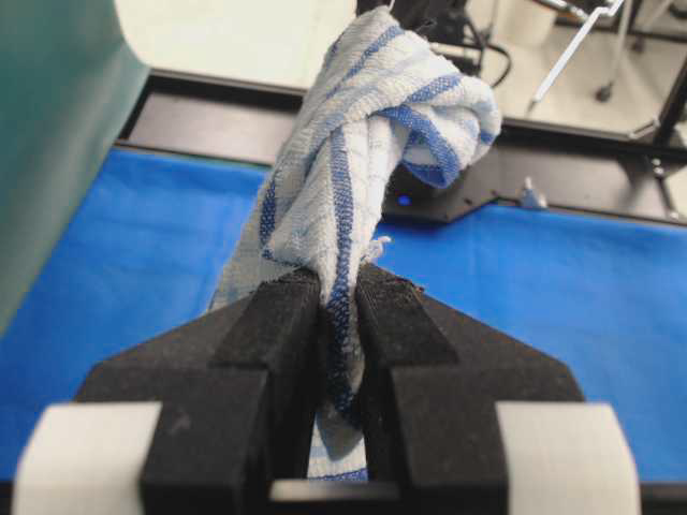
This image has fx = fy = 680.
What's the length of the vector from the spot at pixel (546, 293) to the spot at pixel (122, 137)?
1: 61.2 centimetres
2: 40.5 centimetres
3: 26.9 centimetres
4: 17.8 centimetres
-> 1
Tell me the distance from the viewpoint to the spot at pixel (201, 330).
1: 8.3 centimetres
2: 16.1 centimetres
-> 1
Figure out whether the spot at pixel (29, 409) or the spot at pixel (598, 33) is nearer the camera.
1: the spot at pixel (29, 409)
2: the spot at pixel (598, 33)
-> 1
